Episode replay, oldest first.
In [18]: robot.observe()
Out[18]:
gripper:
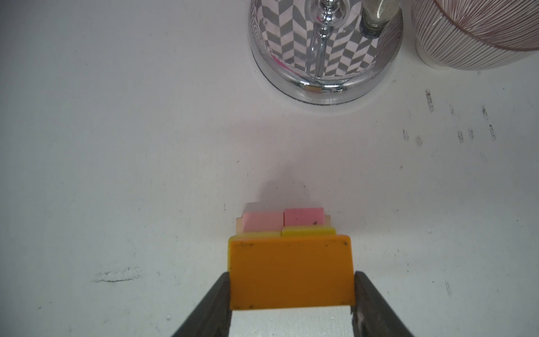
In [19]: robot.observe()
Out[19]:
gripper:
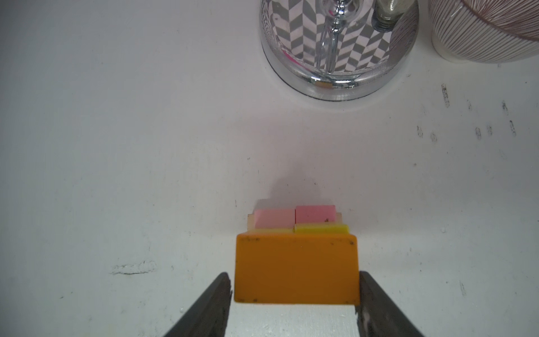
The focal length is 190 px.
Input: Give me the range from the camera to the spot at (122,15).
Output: About 8.1 inches
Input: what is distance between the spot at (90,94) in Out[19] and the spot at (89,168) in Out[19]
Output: About 2.9 inches
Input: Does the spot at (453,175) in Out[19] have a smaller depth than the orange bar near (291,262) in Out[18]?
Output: No
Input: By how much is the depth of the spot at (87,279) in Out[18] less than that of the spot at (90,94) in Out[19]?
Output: 1.4 inches
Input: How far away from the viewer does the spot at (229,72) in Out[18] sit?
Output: About 7.4 inches
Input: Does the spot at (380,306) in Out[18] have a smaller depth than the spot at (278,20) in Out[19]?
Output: Yes
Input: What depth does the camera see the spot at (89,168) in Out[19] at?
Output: About 7.1 inches
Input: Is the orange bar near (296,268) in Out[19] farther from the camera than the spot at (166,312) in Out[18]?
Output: No
